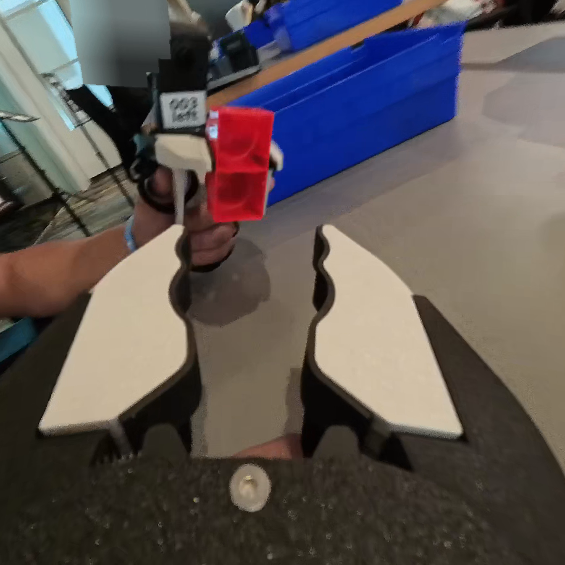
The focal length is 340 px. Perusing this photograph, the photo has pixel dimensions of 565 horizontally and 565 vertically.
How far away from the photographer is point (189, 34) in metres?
0.242

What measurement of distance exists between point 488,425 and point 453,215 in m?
0.258

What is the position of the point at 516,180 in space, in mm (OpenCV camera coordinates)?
(194, -89, 297)

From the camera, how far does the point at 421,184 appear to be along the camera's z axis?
1.114 ft

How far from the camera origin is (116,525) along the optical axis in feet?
0.153

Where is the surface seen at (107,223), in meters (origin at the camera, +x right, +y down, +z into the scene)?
(-1.658, -0.574, 2.995)

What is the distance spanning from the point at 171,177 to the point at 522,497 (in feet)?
0.752

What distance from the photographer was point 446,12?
106.0 centimetres

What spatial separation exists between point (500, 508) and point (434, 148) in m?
0.406

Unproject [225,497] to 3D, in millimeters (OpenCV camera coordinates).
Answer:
(-9, 30, 51)

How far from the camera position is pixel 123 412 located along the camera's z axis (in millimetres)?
63

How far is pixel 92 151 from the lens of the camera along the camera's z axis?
4.425 m

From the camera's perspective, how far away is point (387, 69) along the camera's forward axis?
14.00 inches

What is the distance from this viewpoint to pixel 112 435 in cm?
6.1

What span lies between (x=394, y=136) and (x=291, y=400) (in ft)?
1.141

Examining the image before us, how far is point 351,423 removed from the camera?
0.233 feet

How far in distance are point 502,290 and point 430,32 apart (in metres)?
0.363
